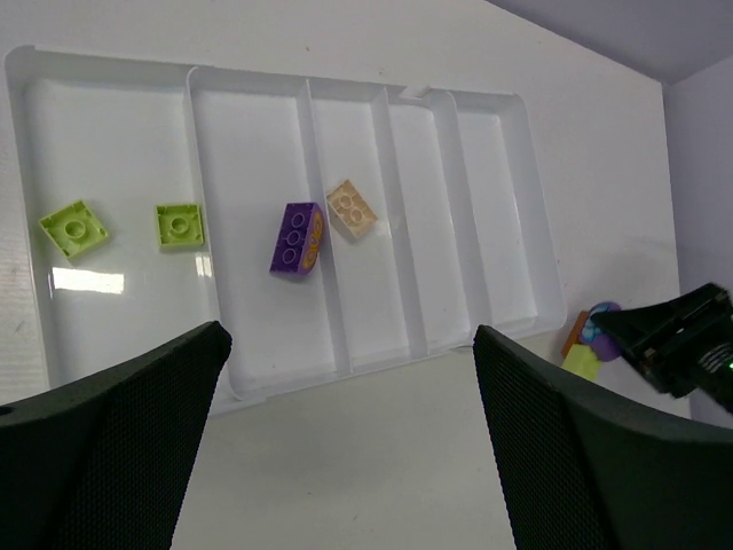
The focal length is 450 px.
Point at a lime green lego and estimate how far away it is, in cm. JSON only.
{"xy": [72, 228], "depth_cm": 31.5}
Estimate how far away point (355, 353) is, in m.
0.42
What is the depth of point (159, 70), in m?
0.34
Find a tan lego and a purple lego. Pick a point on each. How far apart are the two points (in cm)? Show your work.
Tan lego: pixel (345, 199), depth ≈ 40.8 cm
Purple lego: pixel (301, 228), depth ≈ 38.0 cm
Gap across the image ≈ 4.6 cm
Depth gap = 40.8 − 38.0 = 2.8 cm
Distance = √(gap across the image² + depth gap²) = √(4.6² + 2.8²) = 5.4 cm
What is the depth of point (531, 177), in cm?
51.2
